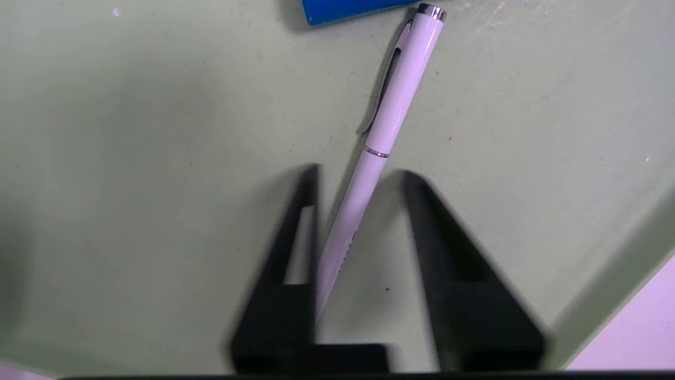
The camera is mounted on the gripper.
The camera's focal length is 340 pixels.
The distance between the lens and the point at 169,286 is 14.3 cm.
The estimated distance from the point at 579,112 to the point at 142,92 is 15.1 cm.
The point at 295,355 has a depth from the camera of 6.4 cm.
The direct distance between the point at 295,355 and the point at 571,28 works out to 12.6 cm.
